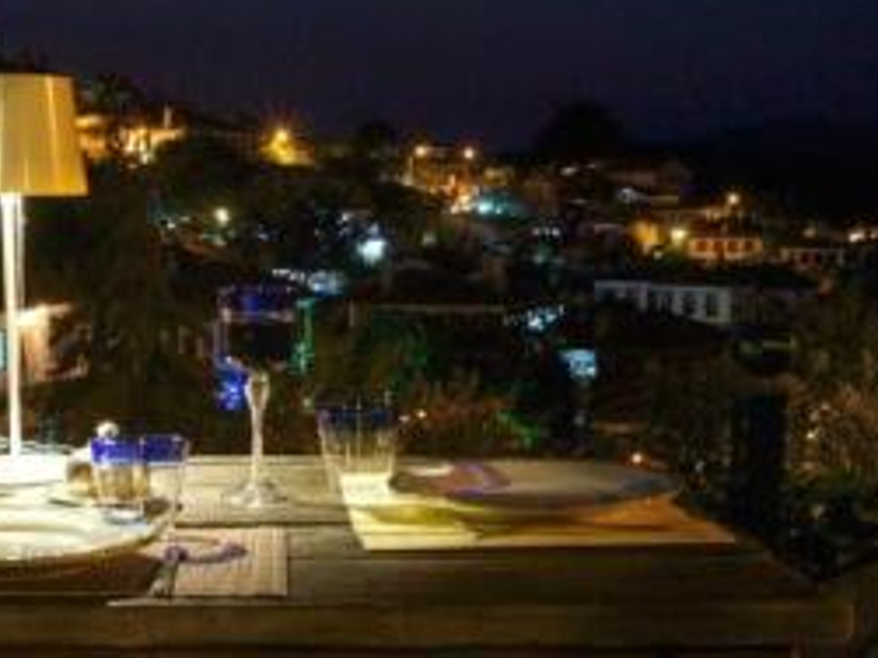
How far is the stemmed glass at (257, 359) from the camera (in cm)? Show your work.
Edge pixels: (263, 280), (248, 509)
True span: about 28.5 cm
Apparent span = sqrt((263 - 248)^2 + (509 - 280)^2) = 229 px
Focal length: about 1660 px
Distance from the camera = focal length * true span / apparent span = 1660 * 28.5 / 229 = 206.6 cm
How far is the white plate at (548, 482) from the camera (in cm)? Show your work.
Edge pixels: (389, 484), (672, 486)
True span: about 33.9 cm
Apparent span = sqrt((672 - 389)^2 + (486 - 484)^2) = 283 px
Distance from the camera = focal length * true span / apparent span = 1660 * 33.9 / 283 = 198.8 cm
